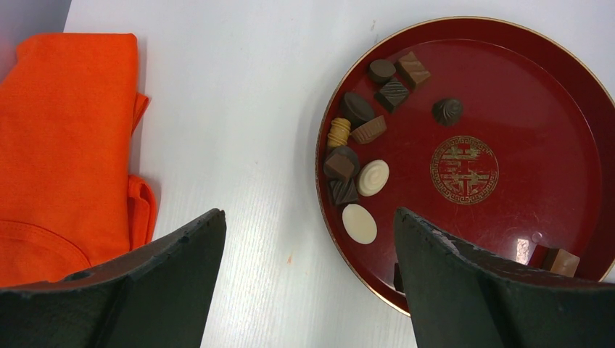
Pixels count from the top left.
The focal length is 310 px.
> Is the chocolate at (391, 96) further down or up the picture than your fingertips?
The chocolate at (391, 96) is further up in the picture.
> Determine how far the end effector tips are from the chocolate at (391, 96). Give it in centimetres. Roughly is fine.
That's about 20 centimetres.
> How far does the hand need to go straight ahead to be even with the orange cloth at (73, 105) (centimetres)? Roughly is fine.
About 17 centimetres along the axis.
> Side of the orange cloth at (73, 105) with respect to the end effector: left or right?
Left.
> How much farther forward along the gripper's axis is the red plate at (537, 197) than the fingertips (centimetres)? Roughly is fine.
I'd say 10 centimetres.
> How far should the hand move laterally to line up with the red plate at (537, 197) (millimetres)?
About 229 millimetres to the right.
